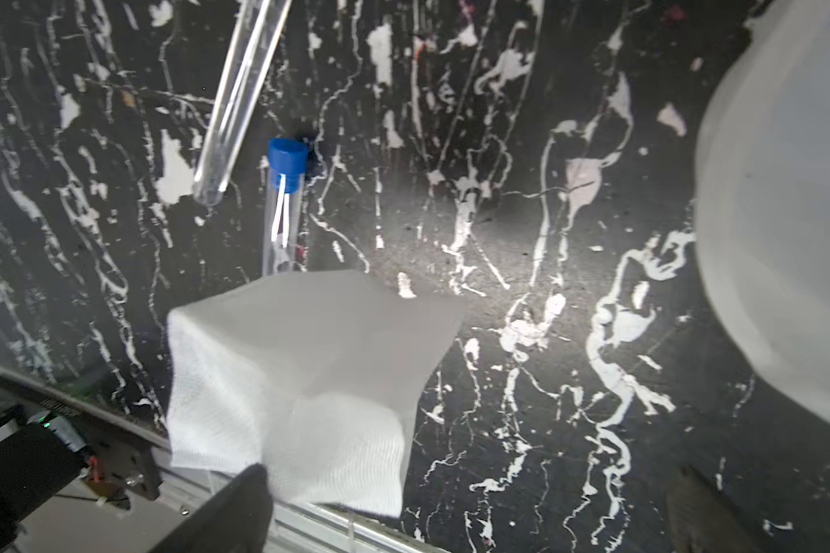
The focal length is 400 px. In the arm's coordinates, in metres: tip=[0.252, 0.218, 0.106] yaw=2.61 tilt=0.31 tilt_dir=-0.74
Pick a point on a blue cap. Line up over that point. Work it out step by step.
Blue cap: at (287, 152)
Where the gripper would land: (538, 294)
Error right in the picture ≈ -0.112 m
Error up in the picture ≈ 0.054 m
Picture right, in the arm's axes = (cos(yaw), sin(yaw)) = (cos(2.61), sin(2.61)) = (-0.862, 0.507)
Picture up, in the arm's axes = (-sin(yaw), cos(yaw)) = (-0.507, -0.862)
Move = error right * picture right + error up * picture up = -0.112 * (-0.862, 0.507) + 0.054 * (-0.507, -0.862) = (0.069, -0.103) m
Goal = tip + move = (0.252, 0.218) + (0.069, -0.103) = (0.321, 0.115) m
Length of the move = sqrt(0.069^2 + (-0.103)^2) = 0.124 m
Already lined up (within 0.02 m)? 0.124 >= 0.02, so no
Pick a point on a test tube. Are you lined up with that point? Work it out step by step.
Test tube: at (263, 5)
Where the gripper would land: (538, 294)
Error right in the picture ≈ -0.123 m
Error up in the picture ≈ 0.108 m
Picture right, in the arm's axes = (cos(yaw), sin(yaw)) = (cos(2.61), sin(2.61)) = (-0.862, 0.507)
Picture up, in the arm's axes = (-sin(yaw), cos(yaw)) = (-0.507, -0.862)
Move = error right * picture right + error up * picture up = -0.123 * (-0.862, 0.507) + 0.108 * (-0.507, -0.862) = (0.051, -0.155) m
Goal = tip + move = (0.252, 0.218) + (0.051, -0.155) = (0.303, 0.063) m
Length of the move = sqrt(0.051^2 + (-0.155)^2) = 0.163 m
Lined up (within 0.02 m)? 0.163 >= 0.02, so no
